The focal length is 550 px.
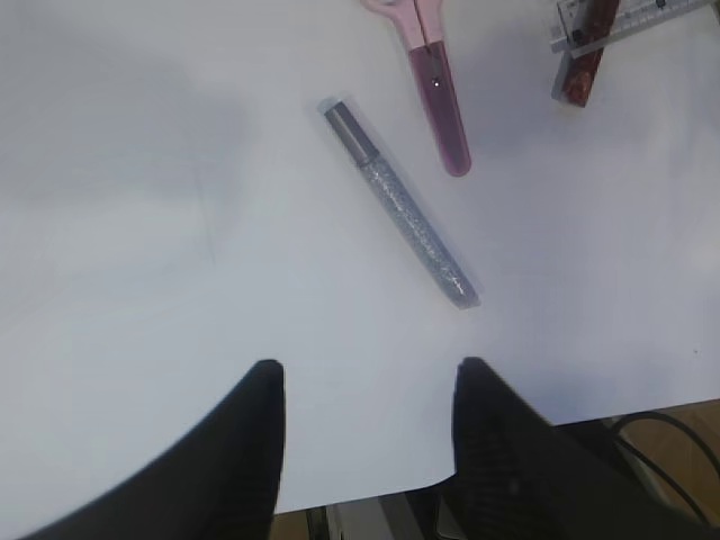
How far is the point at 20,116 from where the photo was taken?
0.26 metres

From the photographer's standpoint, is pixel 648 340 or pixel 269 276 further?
pixel 648 340

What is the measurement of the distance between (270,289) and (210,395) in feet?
0.21

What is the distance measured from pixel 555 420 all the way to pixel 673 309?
96 millimetres

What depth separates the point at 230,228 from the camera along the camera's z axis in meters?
0.28

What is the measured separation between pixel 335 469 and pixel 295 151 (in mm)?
178

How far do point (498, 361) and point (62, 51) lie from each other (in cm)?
27.6

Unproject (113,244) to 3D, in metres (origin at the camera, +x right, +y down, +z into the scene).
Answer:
(-0.123, -0.004, 0.277)

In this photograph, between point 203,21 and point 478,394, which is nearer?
point 478,394

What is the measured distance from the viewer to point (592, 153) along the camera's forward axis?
310 millimetres

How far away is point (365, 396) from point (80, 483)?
156mm

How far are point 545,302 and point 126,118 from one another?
0.24 metres

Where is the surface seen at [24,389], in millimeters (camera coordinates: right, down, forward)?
(-170, 69, 281)

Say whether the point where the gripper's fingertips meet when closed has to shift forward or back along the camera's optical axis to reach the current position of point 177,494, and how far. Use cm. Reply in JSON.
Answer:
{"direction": "back", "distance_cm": 5.0}

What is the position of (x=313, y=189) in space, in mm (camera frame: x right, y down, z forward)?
(-25, -33, 288)

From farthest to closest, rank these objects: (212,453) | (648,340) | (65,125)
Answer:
(648,340)
(65,125)
(212,453)

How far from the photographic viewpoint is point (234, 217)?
284 mm

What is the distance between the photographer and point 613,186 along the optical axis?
1.033 feet

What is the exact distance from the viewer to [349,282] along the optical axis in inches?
11.76

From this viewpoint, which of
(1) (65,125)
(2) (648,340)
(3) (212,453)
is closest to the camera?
(3) (212,453)

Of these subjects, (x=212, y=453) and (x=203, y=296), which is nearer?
(x=212, y=453)

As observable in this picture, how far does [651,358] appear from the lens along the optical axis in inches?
13.18

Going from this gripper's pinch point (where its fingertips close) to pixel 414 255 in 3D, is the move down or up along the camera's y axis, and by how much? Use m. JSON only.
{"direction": "up", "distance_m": 0.030}

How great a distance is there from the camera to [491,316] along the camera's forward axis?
314mm

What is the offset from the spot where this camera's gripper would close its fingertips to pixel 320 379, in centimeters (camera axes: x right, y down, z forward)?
(-2.5, 3.8, 18.3)

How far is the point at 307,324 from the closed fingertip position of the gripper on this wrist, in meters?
0.18

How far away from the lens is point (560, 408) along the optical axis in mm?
330
